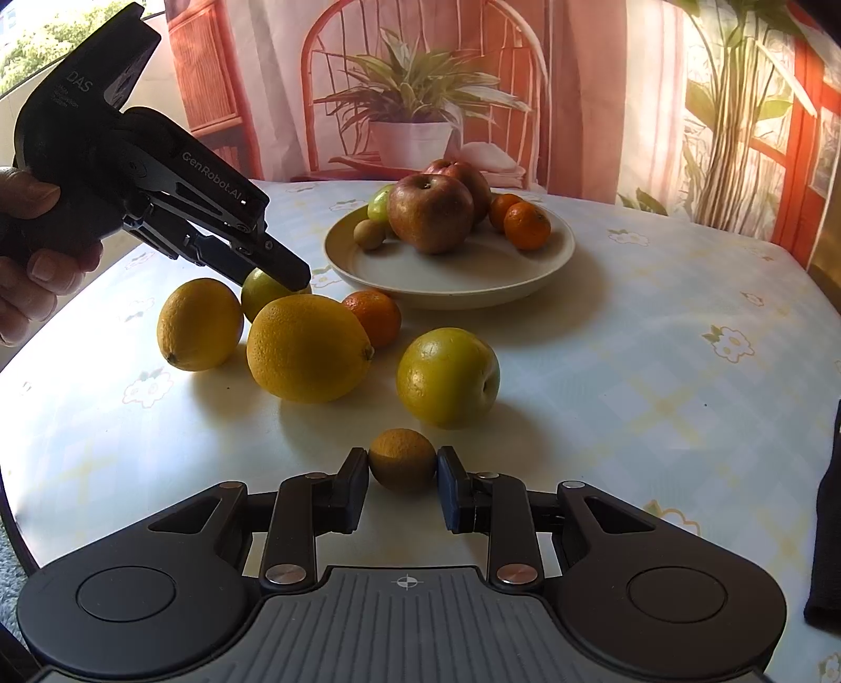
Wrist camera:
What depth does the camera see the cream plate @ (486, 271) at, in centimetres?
Around 28.5 centimetres.
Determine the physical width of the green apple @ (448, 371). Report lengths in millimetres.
Somewhere near 46 millimetres.
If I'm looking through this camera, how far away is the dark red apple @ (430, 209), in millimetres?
The dark red apple @ (430, 209) sits about 266 millimetres away.
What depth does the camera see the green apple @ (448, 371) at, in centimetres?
16.1 centimetres or so.
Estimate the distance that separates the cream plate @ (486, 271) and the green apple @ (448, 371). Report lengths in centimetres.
About 15.1 centimetres.
